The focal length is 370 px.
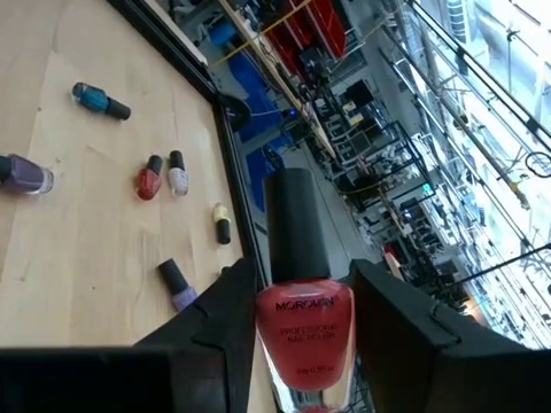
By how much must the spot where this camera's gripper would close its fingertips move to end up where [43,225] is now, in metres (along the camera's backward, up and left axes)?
(-0.146, 0.006, 0.171)

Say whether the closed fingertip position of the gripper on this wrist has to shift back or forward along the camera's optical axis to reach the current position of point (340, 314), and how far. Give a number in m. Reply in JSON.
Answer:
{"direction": "back", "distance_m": 0.020}

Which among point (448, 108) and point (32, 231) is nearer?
point (32, 231)

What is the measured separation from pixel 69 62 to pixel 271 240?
1.240ft

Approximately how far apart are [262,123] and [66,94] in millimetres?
3201

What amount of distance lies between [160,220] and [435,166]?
16.447 feet

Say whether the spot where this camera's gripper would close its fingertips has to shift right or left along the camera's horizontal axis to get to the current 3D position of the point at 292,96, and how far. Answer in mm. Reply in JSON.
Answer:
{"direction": "right", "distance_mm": 112}

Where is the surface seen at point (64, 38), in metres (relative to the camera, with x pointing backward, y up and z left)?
(-0.385, 0.179, 0.224)

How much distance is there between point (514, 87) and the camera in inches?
167.37

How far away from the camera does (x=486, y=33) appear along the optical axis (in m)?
4.437

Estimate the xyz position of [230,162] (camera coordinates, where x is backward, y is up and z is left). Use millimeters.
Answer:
(-624, 74, 77)

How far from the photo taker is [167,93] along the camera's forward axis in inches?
21.80

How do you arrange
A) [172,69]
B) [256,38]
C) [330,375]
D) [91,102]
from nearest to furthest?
1. [330,375]
2. [91,102]
3. [172,69]
4. [256,38]

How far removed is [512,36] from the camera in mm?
4105

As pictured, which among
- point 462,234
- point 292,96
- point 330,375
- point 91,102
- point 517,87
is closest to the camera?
point 330,375

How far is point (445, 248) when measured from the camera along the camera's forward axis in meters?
4.684

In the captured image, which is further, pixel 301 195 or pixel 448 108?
pixel 448 108

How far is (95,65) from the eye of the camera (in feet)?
1.358

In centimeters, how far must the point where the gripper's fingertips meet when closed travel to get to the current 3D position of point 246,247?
42.2

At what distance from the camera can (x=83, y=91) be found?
1.168 ft

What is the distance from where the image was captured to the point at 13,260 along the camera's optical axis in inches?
8.83

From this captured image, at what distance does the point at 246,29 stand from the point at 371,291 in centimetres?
241.6

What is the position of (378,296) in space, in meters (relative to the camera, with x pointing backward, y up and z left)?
(-0.080, -0.019, -0.022)

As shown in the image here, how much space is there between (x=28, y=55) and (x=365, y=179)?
486.4cm

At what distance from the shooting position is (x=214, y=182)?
1.808 feet

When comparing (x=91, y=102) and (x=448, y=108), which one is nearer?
(x=91, y=102)

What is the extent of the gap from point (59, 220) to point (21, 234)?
0.033m
